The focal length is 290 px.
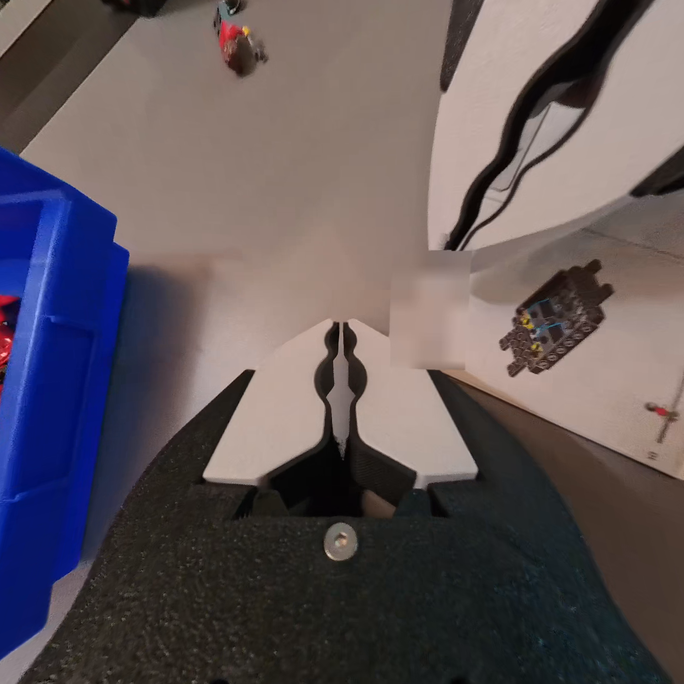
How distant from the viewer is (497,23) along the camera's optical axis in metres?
0.074

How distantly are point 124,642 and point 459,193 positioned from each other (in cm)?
12.9

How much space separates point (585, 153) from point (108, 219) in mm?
206

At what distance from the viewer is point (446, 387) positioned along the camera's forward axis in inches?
3.43

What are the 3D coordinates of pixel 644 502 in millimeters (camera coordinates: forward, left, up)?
(117, -123, -65)

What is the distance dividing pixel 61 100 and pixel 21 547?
34.7cm

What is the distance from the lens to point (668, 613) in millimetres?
108

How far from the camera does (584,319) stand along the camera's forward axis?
0.135m

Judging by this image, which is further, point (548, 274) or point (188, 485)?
point (548, 274)

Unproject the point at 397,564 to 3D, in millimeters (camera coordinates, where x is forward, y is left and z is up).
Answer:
(47, -9, -36)

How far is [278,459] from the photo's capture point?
2.67 inches

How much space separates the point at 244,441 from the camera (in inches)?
2.84

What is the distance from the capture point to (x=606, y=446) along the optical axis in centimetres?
12.3

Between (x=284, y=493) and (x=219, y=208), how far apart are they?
191 mm

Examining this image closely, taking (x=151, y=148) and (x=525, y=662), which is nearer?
(x=525, y=662)

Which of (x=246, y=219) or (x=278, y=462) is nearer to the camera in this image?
(x=278, y=462)

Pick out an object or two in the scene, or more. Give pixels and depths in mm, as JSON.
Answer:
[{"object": "bare grey table", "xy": [259, 185], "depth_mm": 191}, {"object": "white instruction booklet", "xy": [592, 388], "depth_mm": 128}, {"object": "blue bin", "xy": [55, 333], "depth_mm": 132}]

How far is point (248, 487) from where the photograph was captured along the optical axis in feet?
0.206
